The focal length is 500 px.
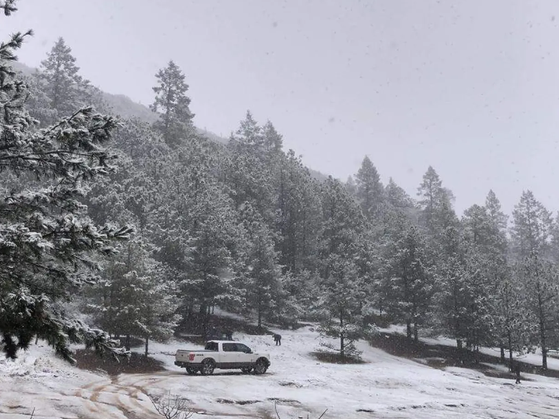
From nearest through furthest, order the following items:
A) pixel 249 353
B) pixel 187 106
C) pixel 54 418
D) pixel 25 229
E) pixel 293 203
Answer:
1. pixel 25 229
2. pixel 54 418
3. pixel 249 353
4. pixel 293 203
5. pixel 187 106

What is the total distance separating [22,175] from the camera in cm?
3701

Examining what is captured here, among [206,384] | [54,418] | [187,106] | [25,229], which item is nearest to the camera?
[25,229]

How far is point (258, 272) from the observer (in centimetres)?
4021

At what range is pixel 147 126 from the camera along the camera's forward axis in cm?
6505

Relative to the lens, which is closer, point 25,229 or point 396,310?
point 25,229

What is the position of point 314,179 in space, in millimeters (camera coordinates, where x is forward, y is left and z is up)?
(65458, -4765, 3933)

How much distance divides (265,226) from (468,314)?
19.0m

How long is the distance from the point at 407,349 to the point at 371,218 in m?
30.3

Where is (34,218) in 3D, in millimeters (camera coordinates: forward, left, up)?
(7830, 3623, -139)

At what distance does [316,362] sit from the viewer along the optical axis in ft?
102

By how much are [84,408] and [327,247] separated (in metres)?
37.6

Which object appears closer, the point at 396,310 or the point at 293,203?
the point at 396,310

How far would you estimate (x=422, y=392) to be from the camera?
24.9 meters

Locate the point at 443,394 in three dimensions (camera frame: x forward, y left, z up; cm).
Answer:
(2451, -837, -942)

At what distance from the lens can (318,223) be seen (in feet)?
180

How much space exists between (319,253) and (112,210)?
77.5 feet

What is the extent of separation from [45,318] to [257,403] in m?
13.9

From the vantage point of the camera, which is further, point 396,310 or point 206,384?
point 396,310

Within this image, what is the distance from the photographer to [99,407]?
17097 mm

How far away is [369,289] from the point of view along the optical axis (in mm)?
43467

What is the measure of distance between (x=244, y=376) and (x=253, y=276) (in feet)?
51.2

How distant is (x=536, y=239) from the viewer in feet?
243
